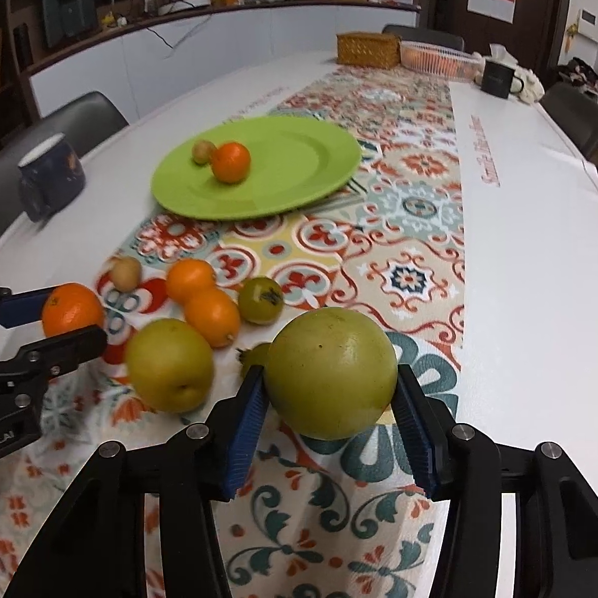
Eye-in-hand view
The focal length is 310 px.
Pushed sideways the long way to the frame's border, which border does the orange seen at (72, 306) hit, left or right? right
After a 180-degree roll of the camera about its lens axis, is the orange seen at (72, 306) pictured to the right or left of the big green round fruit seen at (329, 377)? right
